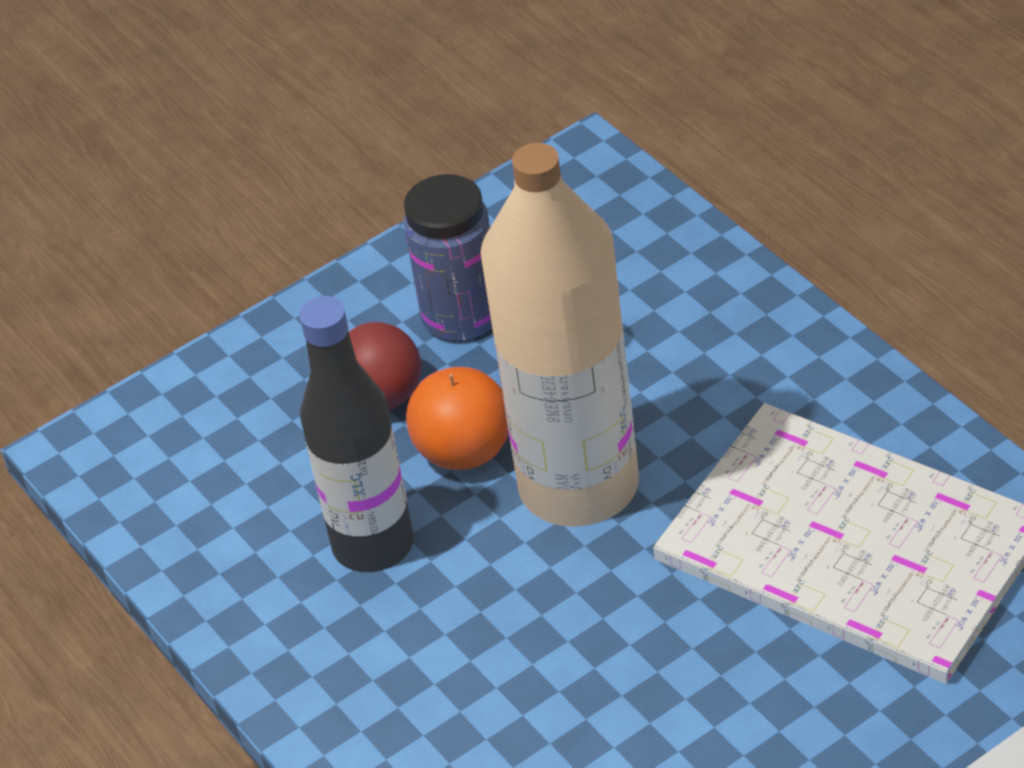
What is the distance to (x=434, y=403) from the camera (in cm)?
193.4

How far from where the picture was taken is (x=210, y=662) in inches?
73.89

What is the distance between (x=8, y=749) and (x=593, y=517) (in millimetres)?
952

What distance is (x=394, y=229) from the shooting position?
2164mm

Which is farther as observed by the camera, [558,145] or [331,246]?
[331,246]

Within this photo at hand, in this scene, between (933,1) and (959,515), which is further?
(933,1)

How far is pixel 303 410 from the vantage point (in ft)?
6.002

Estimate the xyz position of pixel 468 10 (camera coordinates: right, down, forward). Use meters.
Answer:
(-0.054, -0.466, 3.380)

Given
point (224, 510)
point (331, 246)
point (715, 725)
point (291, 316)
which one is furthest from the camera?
point (331, 246)

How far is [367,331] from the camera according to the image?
78.41 inches

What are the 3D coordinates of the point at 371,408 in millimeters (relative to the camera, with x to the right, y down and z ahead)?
(-94, 16, 1820)

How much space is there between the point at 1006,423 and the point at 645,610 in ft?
3.403

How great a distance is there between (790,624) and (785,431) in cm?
16.7

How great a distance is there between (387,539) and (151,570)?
17.8cm

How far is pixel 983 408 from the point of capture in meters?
2.826

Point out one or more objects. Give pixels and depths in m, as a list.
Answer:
- bottle [351, 447]: 1.824 m
- book [851, 541]: 1.873 m

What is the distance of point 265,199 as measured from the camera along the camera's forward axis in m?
3.174

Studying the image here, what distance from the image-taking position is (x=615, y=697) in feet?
5.967
